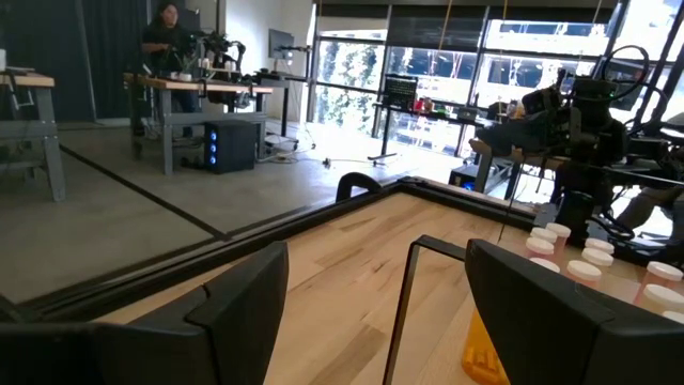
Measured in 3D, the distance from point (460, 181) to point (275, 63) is 2.3 m.
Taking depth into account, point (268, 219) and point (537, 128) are 2.1 m apart.
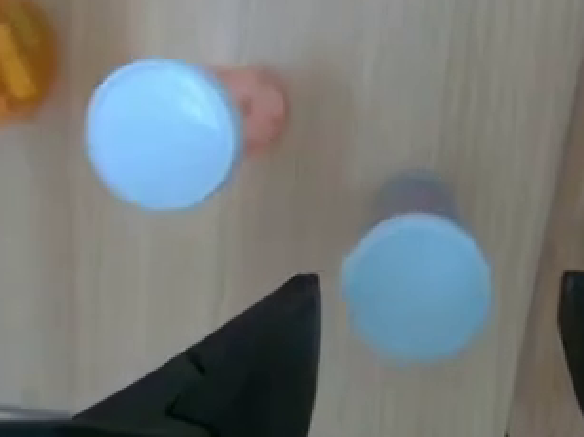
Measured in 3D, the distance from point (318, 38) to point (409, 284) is 0.1 m.
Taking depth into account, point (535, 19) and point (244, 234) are 0.1 m apart.
